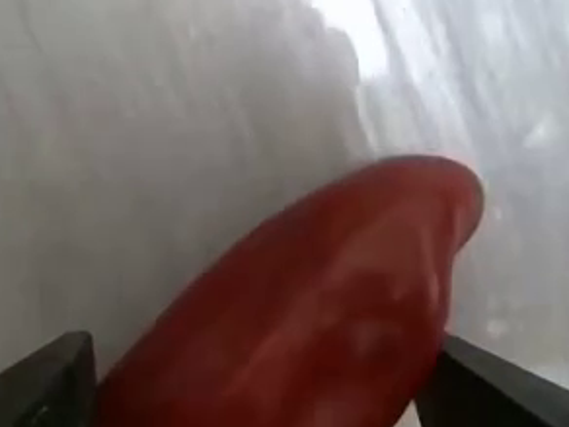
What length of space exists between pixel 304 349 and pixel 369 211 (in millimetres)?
24

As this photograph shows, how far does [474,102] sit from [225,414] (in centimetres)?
7.5

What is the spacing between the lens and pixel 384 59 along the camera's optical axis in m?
0.123

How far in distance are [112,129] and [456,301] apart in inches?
3.01

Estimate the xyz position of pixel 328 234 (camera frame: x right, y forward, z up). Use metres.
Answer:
(0.006, 0.099, -0.003)

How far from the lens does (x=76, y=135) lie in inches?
4.72

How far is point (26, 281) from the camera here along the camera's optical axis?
0.124 meters

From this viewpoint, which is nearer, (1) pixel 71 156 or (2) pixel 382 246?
(2) pixel 382 246

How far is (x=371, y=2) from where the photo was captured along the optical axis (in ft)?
0.396

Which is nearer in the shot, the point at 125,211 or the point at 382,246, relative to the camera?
the point at 382,246

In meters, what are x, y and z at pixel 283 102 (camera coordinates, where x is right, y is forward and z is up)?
(-0.001, 0.122, 0.021)

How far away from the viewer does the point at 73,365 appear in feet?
0.284

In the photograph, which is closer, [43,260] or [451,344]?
[451,344]

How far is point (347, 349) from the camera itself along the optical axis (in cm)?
9.7

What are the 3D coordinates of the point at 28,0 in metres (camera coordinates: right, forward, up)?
(-0.048, 0.115, 0.040)

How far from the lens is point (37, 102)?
0.118m

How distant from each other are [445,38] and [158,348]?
0.077m

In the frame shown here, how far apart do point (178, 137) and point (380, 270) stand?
48 mm

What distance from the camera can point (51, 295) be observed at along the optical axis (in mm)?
124

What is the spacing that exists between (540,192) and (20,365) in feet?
0.328

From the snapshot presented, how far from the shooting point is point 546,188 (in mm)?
129
